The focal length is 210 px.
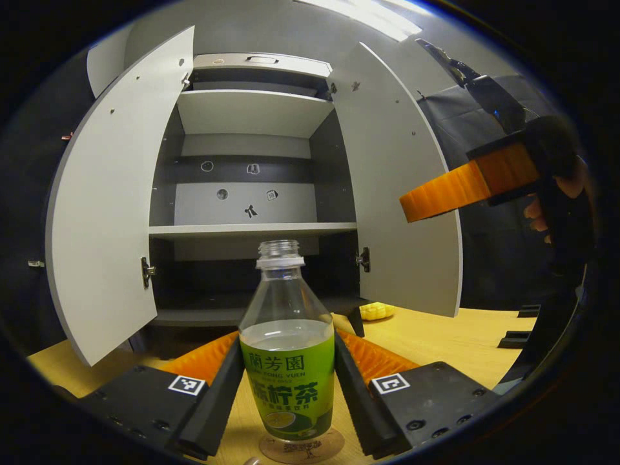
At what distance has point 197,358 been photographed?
8.4cm

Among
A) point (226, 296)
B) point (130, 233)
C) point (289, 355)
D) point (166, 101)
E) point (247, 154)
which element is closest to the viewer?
point (289, 355)

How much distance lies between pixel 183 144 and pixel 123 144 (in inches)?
19.73

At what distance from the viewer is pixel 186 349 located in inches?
14.96

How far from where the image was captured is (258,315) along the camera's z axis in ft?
0.356

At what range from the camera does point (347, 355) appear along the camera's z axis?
0.100 metres

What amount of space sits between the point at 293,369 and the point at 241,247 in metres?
0.586

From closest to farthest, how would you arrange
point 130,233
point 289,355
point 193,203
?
point 289,355
point 130,233
point 193,203

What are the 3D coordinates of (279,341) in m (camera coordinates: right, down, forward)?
(-0.015, 0.067, 0.097)

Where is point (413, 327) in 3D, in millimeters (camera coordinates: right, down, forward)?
(315, 313, 496)

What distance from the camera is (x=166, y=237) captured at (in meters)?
0.399

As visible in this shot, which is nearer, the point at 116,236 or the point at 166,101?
the point at 116,236

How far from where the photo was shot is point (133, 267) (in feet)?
0.801

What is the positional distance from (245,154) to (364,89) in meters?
0.487

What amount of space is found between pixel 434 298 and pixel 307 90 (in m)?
0.848

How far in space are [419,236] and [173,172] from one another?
683mm

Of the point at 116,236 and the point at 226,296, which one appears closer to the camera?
the point at 116,236

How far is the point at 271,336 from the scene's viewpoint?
0.099 metres

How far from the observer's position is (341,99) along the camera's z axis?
486 mm

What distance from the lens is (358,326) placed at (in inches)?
19.63

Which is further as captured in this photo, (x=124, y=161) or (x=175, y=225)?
(x=175, y=225)

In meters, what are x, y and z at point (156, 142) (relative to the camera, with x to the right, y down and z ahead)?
(-0.317, -0.223, 0.308)

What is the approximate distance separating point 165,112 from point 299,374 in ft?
1.857
